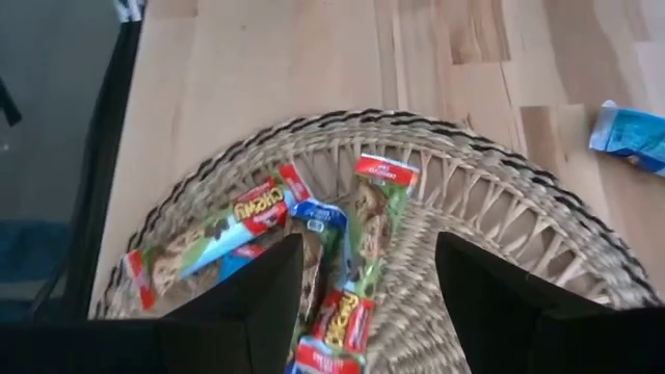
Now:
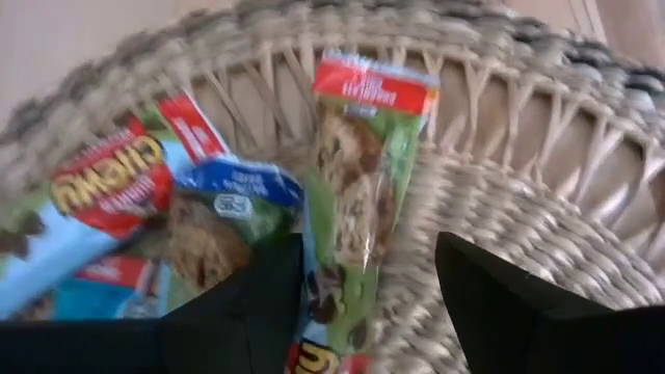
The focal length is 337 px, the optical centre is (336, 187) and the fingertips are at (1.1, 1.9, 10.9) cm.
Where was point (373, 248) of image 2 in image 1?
[379, 251]
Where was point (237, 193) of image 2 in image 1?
[317, 219]
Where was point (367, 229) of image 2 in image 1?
[376, 241]
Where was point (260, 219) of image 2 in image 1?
[327, 233]
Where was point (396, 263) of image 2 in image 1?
[393, 263]
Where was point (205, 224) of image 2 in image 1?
[303, 234]
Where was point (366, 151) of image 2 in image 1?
[378, 203]
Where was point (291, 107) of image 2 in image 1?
[345, 174]
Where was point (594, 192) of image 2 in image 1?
[507, 237]
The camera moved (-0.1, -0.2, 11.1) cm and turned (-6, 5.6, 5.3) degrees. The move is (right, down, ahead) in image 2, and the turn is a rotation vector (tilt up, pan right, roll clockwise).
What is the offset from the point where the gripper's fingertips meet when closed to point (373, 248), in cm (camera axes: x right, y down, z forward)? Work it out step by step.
Match in image 1: (379, 251)
Lens distortion: small
Without the rotation = (379, 251) rotated by (6, -5.6, -5.3) degrees = (349, 212)
Disparity in y = 212 - 248 = -36 px
Pixels from centre = 212 - 187 = 25 px
Depth = (focal length * move down - pixels from centre * move ahead) / disparity = (337 * (-0.2) - 25 * 11.1) / (-36) = (-67.4 - 277.5) / (-36) = -344.9 / (-36) = 9.6 cm
Right of the camera = (x - centre x) * depth / focal length = (373 - 336) * 9.6 / 337 = 1.1 cm
Down from the camera = (y - centre y) * depth / focal length = (248 - 187) * 9.6 / 337 = 1.7 cm
From the fingertips = (right, down, depth) - fingertips = (1.1, 1.7, 9.6) - (1.1, 1.9, 10.9) = (0.0, -0.2, -1.3) cm
Is that point where the fingertips would close? yes
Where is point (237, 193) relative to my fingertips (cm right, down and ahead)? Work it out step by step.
Match in image 1: (317, 219)
Lens distortion: small
Without the rotation = (317, 219) rotated by (6, -5.6, -5.3) degrees = (285, 187)
Disparity in x = 285 - 237 = 48 px
Pixels from centre = 285 - 336 = -51 px
Depth = (focal length * move right - pixels from centre * move ahead) / disparity = (337 * (-0.1) - (-51) * 11.1) / 48 = (-33.7 - (-566.1)) / 48 = 532.4 / 48 = 11.1 cm
Right of the camera = (x - centre x) * depth / focal length = (237 - 336) * 11.1 / 337 = -3.3 cm
Down from the camera = (y - centre y) * depth / focal length = (193 - 187) * 11.1 / 337 = 0.2 cm
From the fingertips = (right, down, depth) - fingertips = (-3.3, 0.2, 11.1) - (1.1, 1.9, 10.9) = (-4.4, -1.7, 0.2) cm
Is that point where the fingertips would close? maybe
